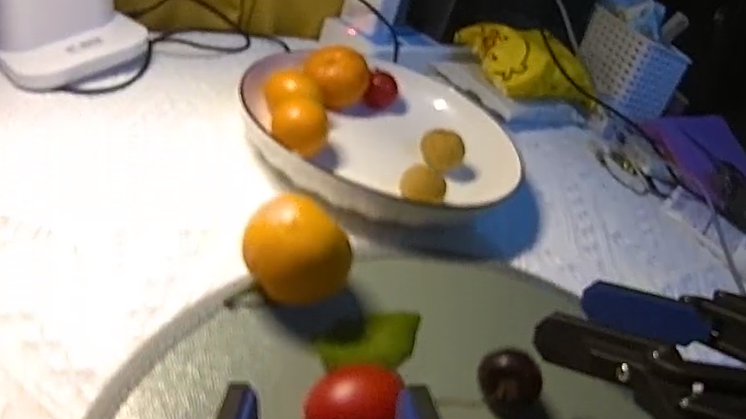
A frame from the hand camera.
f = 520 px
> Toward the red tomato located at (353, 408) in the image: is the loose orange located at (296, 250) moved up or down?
down
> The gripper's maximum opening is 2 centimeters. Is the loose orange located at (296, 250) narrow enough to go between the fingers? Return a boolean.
false
